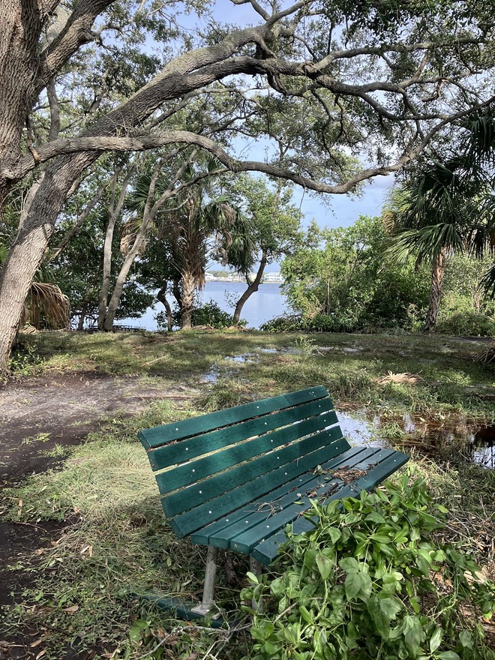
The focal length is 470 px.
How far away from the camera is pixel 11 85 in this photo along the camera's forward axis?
6.15 meters

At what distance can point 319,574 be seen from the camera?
147cm

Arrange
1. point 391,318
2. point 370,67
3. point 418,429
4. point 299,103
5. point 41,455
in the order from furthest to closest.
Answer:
point 391,318
point 299,103
point 370,67
point 418,429
point 41,455

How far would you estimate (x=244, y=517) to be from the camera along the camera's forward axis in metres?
2.17

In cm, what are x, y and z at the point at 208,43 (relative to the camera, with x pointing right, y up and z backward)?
(-91, 664, -1095)

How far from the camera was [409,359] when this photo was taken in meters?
9.15

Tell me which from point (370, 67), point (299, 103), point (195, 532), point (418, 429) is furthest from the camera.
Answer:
point (299, 103)

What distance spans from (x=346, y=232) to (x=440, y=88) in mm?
8207

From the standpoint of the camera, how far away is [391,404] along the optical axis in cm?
590

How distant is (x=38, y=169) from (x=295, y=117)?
24.4 ft

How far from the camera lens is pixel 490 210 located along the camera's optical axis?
24.6ft

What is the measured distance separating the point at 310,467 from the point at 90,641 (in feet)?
4.84

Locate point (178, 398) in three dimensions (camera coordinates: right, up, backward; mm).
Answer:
(-872, -872, -6000)

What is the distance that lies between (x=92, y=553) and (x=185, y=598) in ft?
2.27

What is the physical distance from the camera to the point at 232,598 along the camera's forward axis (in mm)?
2164

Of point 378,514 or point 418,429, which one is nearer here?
point 378,514

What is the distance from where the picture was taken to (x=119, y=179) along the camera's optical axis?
17906 millimetres

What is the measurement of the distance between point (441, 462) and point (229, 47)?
730cm

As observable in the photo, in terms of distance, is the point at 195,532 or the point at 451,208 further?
the point at 451,208

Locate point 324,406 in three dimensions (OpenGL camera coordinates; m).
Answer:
(0.54, -0.54, -3.35)

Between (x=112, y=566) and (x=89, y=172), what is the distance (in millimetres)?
16174

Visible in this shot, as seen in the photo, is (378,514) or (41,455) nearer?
(378,514)

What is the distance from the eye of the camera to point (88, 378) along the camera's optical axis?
7262 millimetres
